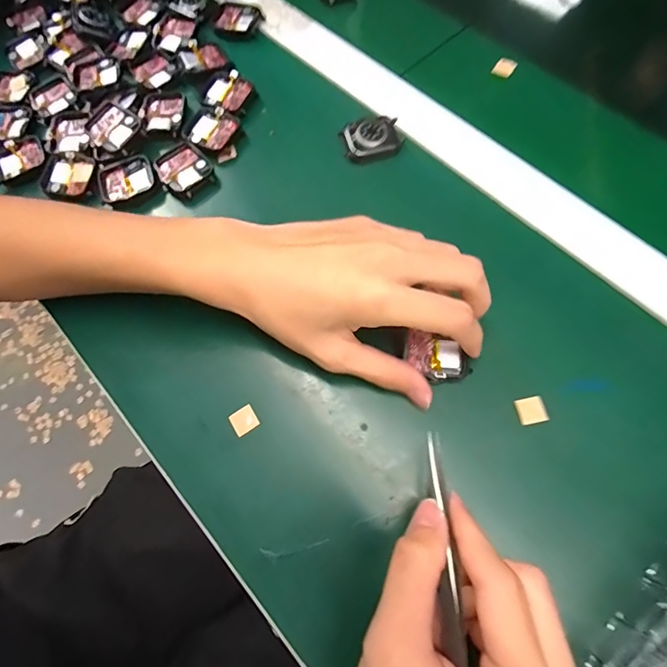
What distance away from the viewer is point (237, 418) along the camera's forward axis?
273 millimetres

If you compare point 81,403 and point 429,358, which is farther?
point 81,403

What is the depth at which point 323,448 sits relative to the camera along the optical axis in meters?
0.264

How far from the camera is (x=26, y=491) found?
0.972m

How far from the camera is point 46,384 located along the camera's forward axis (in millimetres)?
1060

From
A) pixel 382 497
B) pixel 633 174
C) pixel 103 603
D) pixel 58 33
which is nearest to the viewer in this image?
pixel 382 497

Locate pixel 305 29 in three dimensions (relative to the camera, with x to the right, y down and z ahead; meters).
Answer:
(-0.027, -0.285, 0.394)

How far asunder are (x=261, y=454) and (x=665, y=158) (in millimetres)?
880

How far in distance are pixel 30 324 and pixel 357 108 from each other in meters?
1.167

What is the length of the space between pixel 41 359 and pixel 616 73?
1483 millimetres

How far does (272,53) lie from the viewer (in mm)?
370

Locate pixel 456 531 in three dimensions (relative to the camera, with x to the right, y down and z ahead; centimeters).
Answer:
(5.9, 9.5, 20.6)

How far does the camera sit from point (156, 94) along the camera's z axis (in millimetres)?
362

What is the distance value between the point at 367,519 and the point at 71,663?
27.0cm

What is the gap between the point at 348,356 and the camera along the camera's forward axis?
0.815 feet

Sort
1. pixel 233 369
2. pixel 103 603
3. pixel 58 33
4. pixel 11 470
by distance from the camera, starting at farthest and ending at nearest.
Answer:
1. pixel 11 470
2. pixel 58 33
3. pixel 103 603
4. pixel 233 369

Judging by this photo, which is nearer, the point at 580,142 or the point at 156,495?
the point at 156,495

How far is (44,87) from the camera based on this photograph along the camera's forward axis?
14.66 inches

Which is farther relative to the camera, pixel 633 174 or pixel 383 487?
pixel 633 174

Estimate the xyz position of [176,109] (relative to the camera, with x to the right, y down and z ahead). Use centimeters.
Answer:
(-13.4, -19.0, 35.7)

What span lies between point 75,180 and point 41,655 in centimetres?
36.3

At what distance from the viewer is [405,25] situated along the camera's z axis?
835mm

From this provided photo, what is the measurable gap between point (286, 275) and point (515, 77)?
0.767 metres
